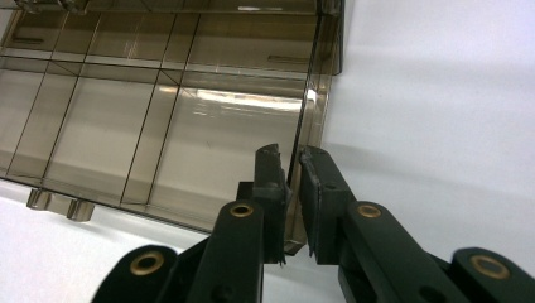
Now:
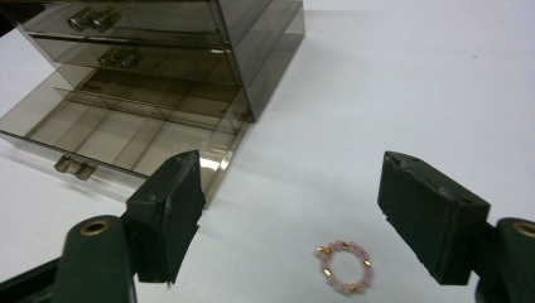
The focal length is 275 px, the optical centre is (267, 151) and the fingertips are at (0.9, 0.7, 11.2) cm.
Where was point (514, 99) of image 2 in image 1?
out of view
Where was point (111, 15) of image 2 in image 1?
out of view
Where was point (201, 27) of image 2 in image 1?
out of view
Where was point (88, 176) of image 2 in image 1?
[91, 214]
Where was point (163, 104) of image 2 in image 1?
[166, 57]
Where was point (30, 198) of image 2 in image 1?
[14, 248]
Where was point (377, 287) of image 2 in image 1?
out of view
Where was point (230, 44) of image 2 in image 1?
out of view
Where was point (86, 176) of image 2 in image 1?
[86, 215]
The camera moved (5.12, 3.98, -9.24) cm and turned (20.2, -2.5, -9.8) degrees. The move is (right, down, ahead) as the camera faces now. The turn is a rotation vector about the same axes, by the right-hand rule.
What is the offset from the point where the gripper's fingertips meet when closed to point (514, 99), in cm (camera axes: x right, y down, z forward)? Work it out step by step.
Match in image 1: out of view, so can't triangulate
Depth by eye ≈ 19.5 cm
Right of the camera ≈ 17.7 cm
Down from the camera ≈ -3.7 cm
Offset = (right, down, depth) − fingertips = (17.7, -3.7, 19.5) − (0.9, 0.7, 11.2) = (16.8, -4.4, 8.3) cm
Between the fingers? no
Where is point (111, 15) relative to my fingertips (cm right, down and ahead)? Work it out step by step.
Match in image 1: out of view, so can't triangulate
Depth by eye ≈ 19.2 cm
Right of the camera = (x − centre x) × depth / focal length = (111 − 267) × 19.2 / 275 = -10.9 cm
Down from the camera = (y − centre y) × depth / focal length = (15 − 151) × 19.2 / 275 = -9.5 cm
Offset = (right, down, depth) − fingertips = (-10.9, -9.5, 19.2) − (0.9, 0.7, 11.2) = (-11.8, -10.2, 8.0) cm
Between the fingers? no
